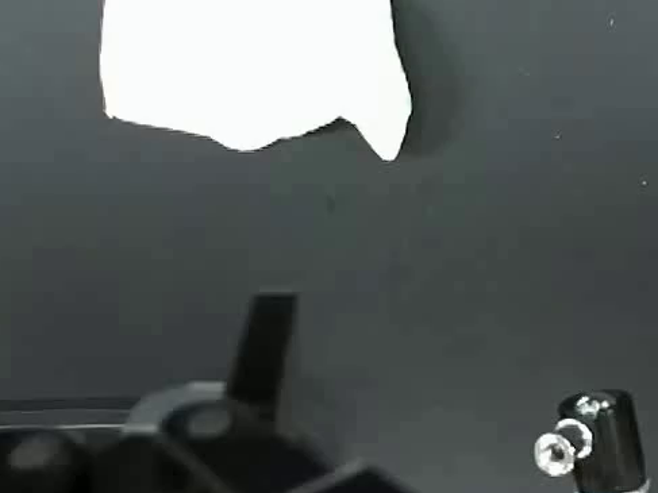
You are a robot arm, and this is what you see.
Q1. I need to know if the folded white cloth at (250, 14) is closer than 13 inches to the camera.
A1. no

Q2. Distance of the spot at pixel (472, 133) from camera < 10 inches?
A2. no

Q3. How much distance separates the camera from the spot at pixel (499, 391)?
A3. 25.6 inches

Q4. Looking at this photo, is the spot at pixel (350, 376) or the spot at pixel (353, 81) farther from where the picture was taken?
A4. the spot at pixel (350, 376)

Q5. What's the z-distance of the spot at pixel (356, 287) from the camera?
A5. 25.6 inches

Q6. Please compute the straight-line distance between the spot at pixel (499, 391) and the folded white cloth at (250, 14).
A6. 11.4 inches

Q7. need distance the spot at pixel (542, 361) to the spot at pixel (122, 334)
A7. 11.8 inches

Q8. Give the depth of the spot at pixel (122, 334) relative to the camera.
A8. 28.5 inches

